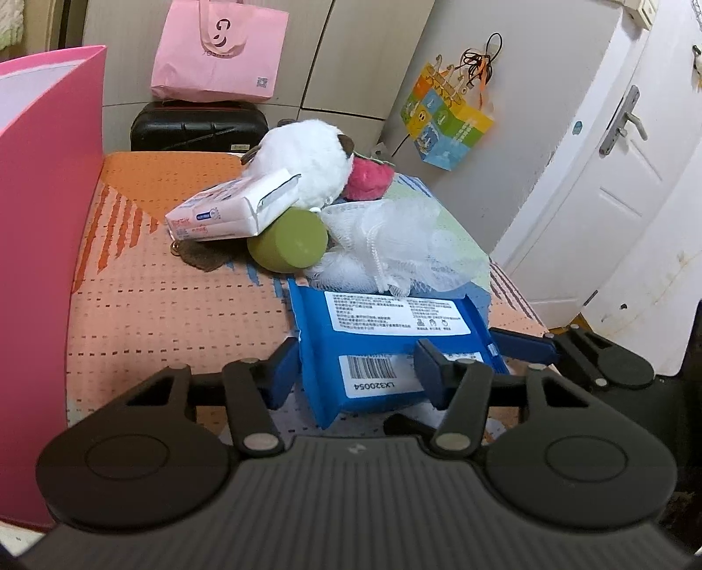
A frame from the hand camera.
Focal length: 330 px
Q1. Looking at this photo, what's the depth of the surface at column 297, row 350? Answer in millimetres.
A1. Roughly 139 millimetres from the viewpoint.

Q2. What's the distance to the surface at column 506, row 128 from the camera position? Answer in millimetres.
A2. 699 millimetres or so.

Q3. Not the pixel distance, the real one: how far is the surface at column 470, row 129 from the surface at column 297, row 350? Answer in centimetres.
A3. Straight line: 77.3 centimetres.

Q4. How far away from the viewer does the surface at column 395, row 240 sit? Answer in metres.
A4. Roughly 0.181 metres.

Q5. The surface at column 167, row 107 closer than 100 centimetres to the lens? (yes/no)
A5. Yes

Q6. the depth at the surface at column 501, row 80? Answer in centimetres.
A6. The surface at column 501, row 80 sits about 68.7 centimetres away.

